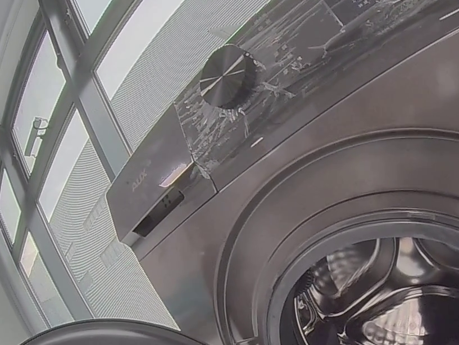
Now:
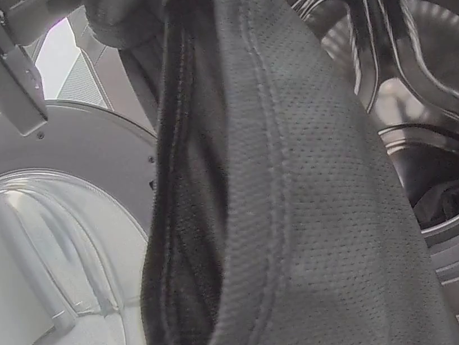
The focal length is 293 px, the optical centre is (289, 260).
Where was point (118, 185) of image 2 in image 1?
out of view
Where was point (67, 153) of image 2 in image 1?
out of view
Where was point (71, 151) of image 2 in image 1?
out of view
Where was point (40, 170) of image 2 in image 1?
out of view
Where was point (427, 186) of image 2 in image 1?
[443, 325]
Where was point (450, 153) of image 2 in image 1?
out of view
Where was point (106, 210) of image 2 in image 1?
out of view
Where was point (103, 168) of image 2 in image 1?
out of view
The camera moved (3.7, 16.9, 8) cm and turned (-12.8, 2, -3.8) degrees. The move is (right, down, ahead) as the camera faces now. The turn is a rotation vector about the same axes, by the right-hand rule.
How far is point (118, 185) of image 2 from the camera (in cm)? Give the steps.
Match in image 1: out of view, so can't triangulate
Depth by eye ≈ 27.9 cm
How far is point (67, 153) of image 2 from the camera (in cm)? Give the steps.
Match in image 1: out of view, so can't triangulate
Depth by eye ≈ 25.2 cm
